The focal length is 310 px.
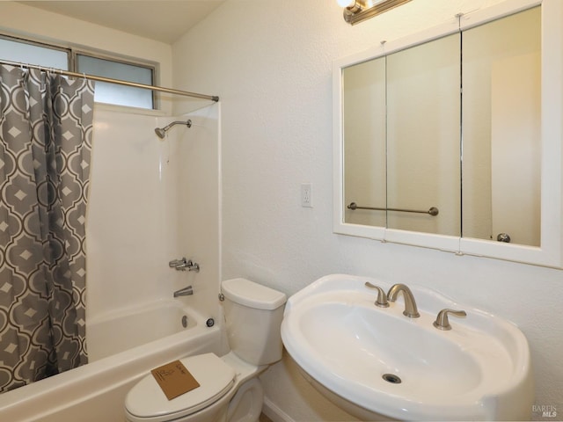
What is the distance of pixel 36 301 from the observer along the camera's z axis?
1566mm

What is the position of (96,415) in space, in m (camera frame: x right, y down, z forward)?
(-0.87, 0.96, 1.44)

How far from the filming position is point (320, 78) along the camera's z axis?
1399mm

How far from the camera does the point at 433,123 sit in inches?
43.8

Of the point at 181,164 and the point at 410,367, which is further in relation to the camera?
the point at 181,164

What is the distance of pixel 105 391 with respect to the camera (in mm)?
1459

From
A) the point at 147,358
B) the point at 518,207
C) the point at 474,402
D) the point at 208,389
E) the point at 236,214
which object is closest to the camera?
the point at 474,402

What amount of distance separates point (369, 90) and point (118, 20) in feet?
6.54

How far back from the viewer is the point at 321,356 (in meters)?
0.79

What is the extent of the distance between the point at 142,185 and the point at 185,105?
72cm

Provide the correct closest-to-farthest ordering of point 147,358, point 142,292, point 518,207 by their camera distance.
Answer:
point 518,207 → point 147,358 → point 142,292

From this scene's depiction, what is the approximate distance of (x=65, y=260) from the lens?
1617mm

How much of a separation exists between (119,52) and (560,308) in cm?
293

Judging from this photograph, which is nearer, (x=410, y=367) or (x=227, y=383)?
(x=410, y=367)

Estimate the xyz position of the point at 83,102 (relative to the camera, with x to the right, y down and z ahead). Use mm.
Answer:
(-1072, -587, 1655)

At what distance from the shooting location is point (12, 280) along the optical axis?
4.90 ft

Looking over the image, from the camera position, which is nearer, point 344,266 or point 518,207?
point 518,207

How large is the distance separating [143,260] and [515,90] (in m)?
2.50

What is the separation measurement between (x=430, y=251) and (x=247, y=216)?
1.07 m

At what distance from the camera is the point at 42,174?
157 centimetres

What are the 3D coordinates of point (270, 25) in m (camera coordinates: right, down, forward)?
(-0.06, -1.00, 1.65)

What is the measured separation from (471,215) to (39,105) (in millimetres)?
2007

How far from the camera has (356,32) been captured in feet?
4.12
